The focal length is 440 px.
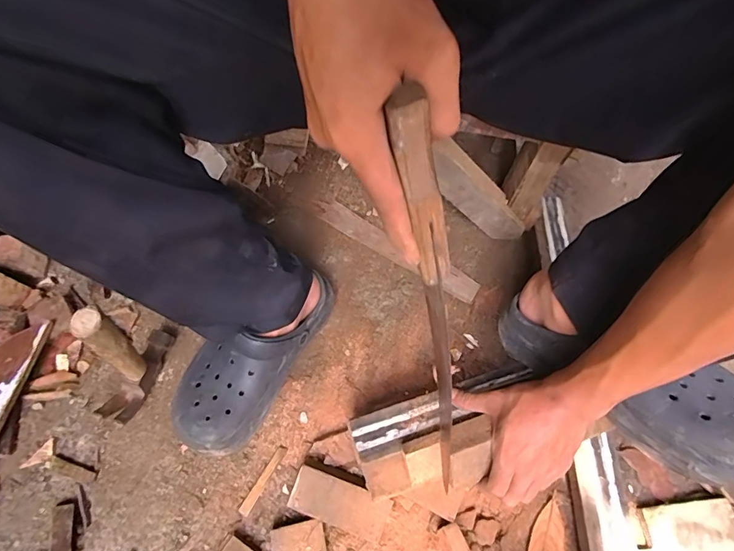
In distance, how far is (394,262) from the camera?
27.15 inches

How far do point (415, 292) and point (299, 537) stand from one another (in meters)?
0.365

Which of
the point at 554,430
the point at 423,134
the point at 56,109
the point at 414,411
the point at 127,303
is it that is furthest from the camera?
the point at 127,303

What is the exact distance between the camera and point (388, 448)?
45.3cm

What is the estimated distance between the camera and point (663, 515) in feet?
1.685

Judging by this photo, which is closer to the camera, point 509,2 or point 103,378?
point 509,2

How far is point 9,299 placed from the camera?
23.63 inches

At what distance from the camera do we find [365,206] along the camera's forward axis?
74.4cm

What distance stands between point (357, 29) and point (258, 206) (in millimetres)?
570

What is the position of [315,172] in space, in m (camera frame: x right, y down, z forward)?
(-0.088, -0.176, 0.773)

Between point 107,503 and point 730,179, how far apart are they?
69.2 centimetres

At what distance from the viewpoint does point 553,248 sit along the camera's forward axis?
0.697 meters

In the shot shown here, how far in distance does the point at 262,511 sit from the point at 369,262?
0.375 meters

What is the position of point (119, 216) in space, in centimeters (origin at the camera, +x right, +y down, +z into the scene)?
(-18.6, -4.3, 33.5)

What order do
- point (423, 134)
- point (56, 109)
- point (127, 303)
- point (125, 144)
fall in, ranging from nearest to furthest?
point (423, 134) → point (56, 109) → point (125, 144) → point (127, 303)

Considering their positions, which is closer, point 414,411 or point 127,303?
point 414,411

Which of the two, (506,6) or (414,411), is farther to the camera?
(414,411)

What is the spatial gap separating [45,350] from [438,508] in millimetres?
544

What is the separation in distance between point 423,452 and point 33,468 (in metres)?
0.474

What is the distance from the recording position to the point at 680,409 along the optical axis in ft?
1.219

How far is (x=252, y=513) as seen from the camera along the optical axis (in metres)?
0.523

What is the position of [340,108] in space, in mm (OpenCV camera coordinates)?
(-12, -78, 212)

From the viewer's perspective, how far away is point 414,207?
0.243 metres
